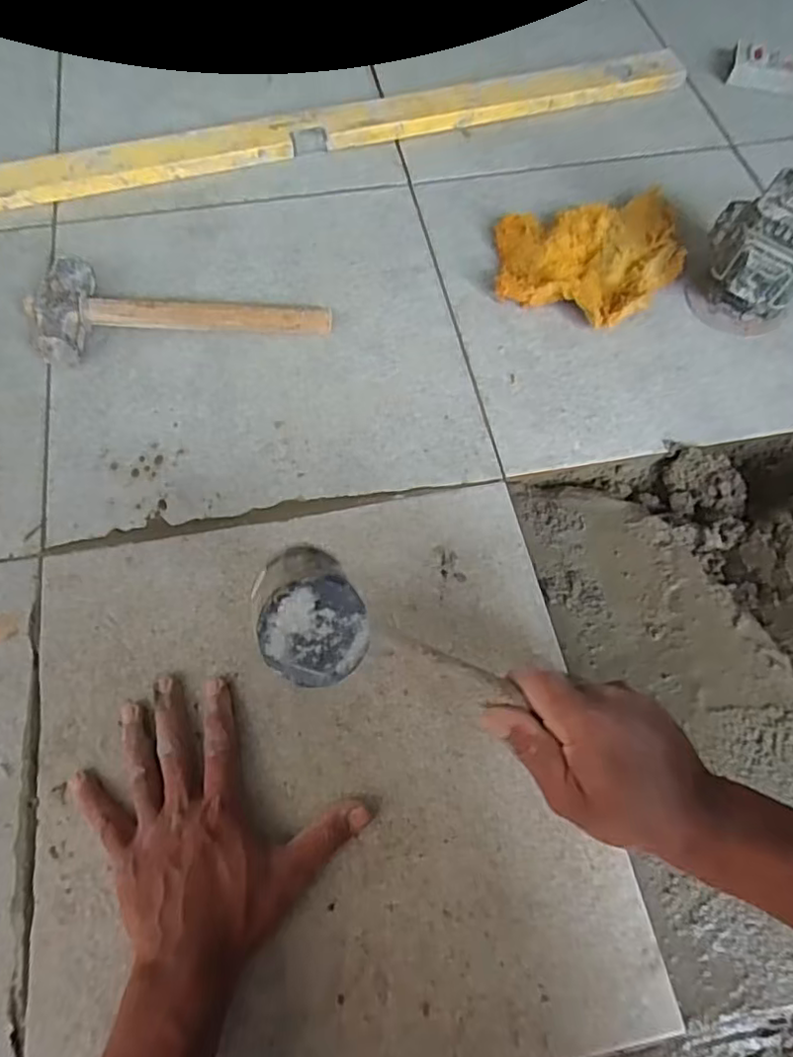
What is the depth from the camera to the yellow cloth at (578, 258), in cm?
65.5
